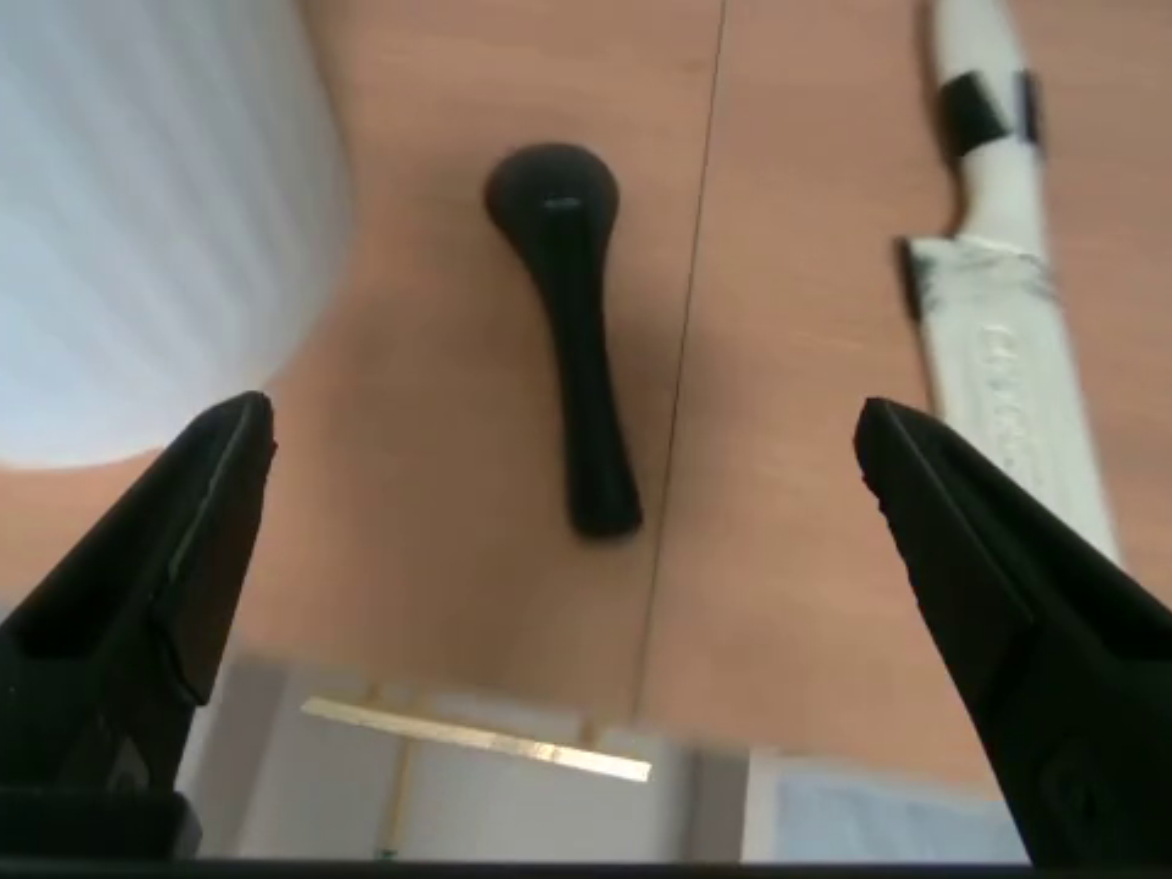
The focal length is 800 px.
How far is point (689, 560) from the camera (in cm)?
22.7
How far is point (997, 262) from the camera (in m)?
0.267
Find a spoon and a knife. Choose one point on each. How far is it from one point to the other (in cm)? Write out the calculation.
Spoon: pixel (570, 343), depth: about 25.0 cm
Knife: pixel (999, 296), depth: about 26.3 cm
Difference in the image plane: about 14.4 cm
Depth difference = 26.3 - 25.0 = 1.3 cm
Total distance = sqrt(difference in the image plane^2 + depth difference^2) = sqrt(14.4^2 + 1.3^2) = 14.5 cm
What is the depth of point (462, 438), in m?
0.242
